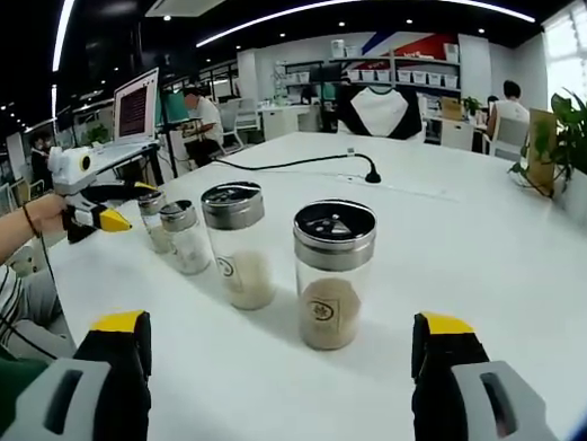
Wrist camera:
**Question:** Under the rule 'ignore the smaller bottle at pixel (152, 201) unless it is the nearer of it and the white-filled jar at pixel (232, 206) to the lens', is the smaller bottle at pixel (152, 201) ignored?
**Answer:** Yes

**Question:** Would a depth camera at this viewpoint give the smaller bottle at pixel (152, 201) a lesser depth reading than the white-filled jar?
**Answer:** No

**Question:** Looking at this photo's reflection in a mirror, which side of the picture is the smaller bottle at pixel (152, 201) on, left or right?
**Answer:** Right

